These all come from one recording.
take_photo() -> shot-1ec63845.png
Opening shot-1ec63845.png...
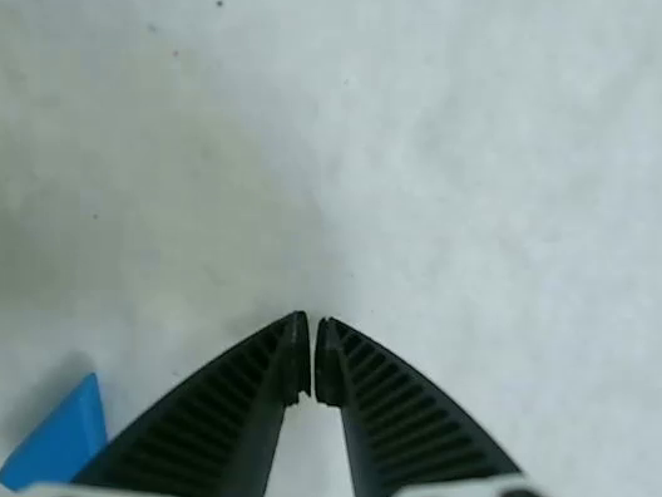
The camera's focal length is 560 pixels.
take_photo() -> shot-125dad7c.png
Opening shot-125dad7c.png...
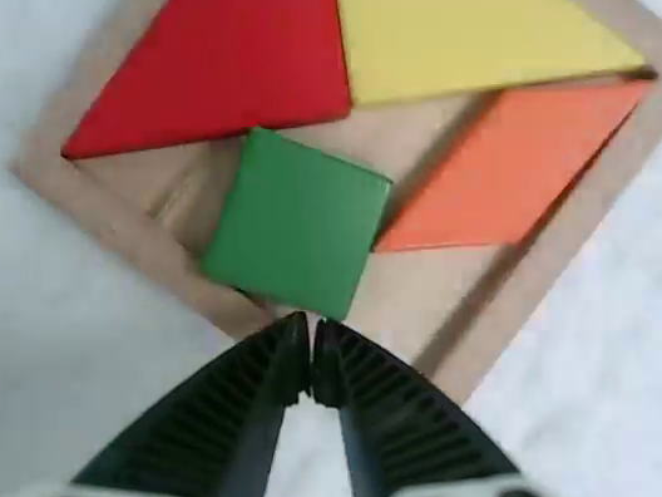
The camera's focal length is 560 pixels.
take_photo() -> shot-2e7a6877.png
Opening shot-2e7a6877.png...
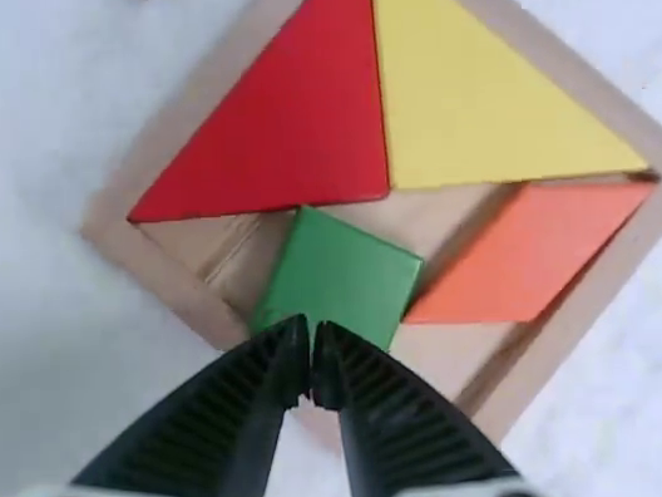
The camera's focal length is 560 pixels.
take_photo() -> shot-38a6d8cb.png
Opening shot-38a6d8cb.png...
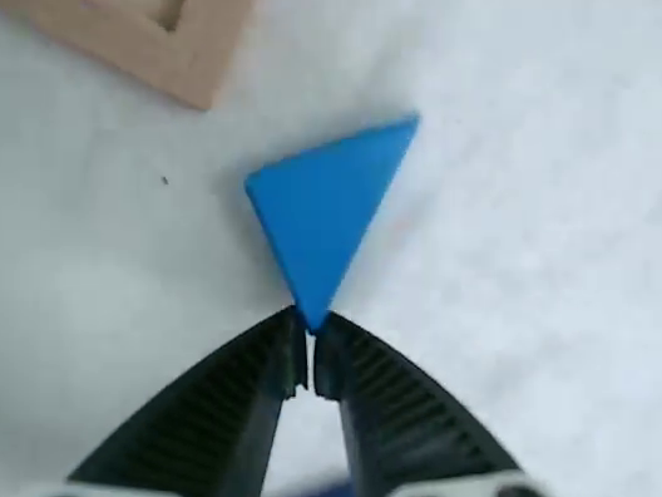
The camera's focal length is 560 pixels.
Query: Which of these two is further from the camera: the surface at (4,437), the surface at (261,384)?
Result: the surface at (4,437)
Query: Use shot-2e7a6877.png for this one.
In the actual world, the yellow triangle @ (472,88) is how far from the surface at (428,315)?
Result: approx. 6.1 centimeters
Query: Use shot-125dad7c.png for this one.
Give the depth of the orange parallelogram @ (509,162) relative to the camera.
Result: approx. 13.3 centimeters
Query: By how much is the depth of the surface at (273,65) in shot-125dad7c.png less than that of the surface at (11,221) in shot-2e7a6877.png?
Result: 2.4 centimeters
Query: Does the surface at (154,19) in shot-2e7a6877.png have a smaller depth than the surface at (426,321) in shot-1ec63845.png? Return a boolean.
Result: false
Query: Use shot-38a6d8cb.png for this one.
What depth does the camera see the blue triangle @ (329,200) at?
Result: approx. 11.0 centimeters
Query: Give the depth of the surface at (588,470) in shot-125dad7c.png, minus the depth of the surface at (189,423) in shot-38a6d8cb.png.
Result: 5.4 centimeters
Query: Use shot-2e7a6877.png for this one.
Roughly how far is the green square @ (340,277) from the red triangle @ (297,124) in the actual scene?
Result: approx. 4.2 centimeters
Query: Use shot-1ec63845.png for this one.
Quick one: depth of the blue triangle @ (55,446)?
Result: approx. 12.7 centimeters
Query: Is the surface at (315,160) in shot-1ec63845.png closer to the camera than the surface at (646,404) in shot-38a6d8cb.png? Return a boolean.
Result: true
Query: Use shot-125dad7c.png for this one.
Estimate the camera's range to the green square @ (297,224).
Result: approx. 13.4 centimeters
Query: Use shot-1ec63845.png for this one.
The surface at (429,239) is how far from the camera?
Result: approx. 11.8 centimeters
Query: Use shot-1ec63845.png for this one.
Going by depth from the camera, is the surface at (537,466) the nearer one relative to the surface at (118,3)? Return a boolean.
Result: false
